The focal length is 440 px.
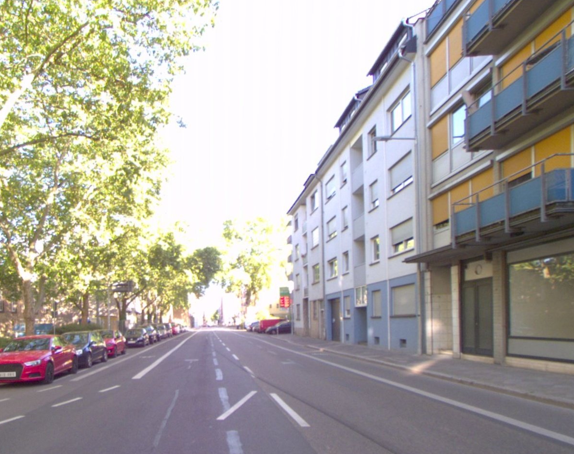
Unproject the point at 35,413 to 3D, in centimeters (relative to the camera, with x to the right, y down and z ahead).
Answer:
(-494, 359, 739)

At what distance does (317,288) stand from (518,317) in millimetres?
22288

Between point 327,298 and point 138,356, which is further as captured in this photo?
point 327,298

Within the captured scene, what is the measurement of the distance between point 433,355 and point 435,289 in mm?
2529

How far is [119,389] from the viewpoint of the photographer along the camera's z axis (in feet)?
34.4

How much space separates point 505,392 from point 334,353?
1261 cm

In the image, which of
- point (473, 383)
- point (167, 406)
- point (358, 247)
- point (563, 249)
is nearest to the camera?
point (167, 406)

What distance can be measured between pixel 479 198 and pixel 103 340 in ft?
49.0

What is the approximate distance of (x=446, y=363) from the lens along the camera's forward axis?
15691mm

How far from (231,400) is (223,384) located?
2478mm

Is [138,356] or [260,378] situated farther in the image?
[138,356]

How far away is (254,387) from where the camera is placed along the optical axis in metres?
10.6

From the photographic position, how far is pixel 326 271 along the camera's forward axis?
1316 inches

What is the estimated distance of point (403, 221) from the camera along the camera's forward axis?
68.9 feet

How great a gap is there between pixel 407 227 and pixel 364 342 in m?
8.62

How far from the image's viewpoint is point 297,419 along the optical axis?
708 centimetres

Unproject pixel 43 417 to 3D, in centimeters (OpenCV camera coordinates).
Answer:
(-458, 349, 706)

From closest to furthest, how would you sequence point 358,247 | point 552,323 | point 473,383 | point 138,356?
point 473,383
point 552,323
point 138,356
point 358,247

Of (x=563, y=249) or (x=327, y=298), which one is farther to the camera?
(x=327, y=298)

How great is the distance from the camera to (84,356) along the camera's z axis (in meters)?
15.2

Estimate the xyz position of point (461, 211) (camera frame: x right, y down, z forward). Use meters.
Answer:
(5.69, -0.30, 16.86)

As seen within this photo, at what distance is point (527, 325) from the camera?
14.1m

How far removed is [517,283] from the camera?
14.3 metres
